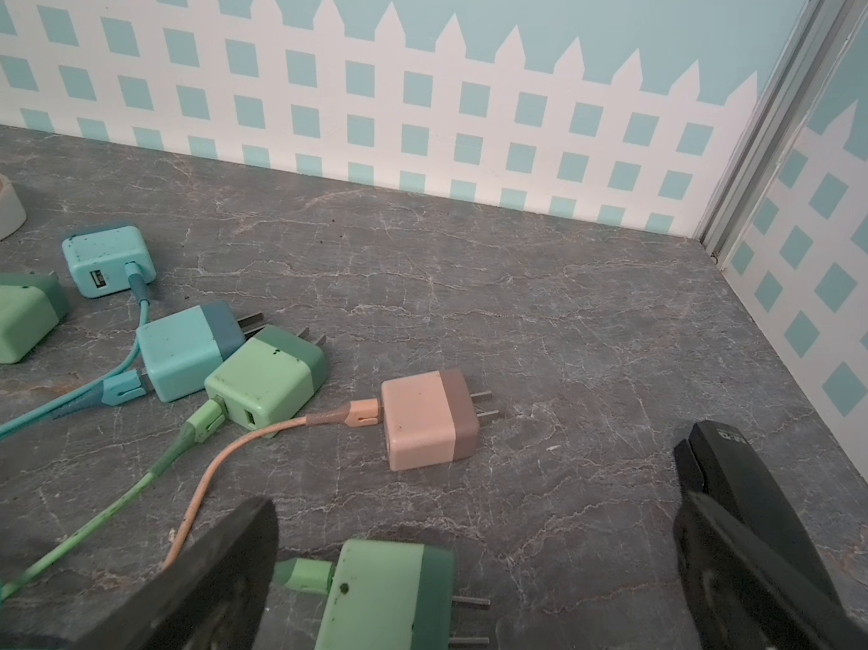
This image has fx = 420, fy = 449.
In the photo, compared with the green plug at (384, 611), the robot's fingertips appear higher.
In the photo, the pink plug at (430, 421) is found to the left of the gripper.
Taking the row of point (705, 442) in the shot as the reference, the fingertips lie below it.
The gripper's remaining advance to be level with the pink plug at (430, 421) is 10.0 cm.
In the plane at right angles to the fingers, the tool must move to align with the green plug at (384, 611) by 3.5 cm left and 7.8 cm down.
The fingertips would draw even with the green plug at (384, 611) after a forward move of 2.6 cm.
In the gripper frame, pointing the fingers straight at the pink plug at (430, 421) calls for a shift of 2.5 cm left and 6.1 cm down.
